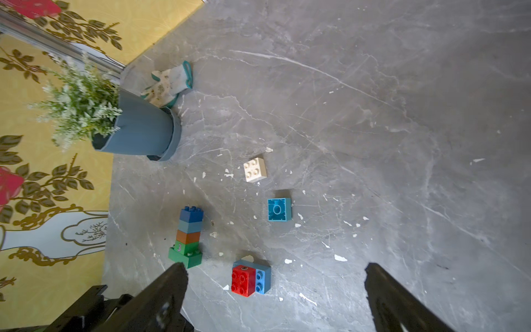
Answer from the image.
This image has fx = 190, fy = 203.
Is the light blue brick at column 187, row 227 positioned on the right or on the left of the green-white plant, as seen in the image? Right.
is the green-white plant down or up from the light blue brick at column 187, row 227 in the frame Up.
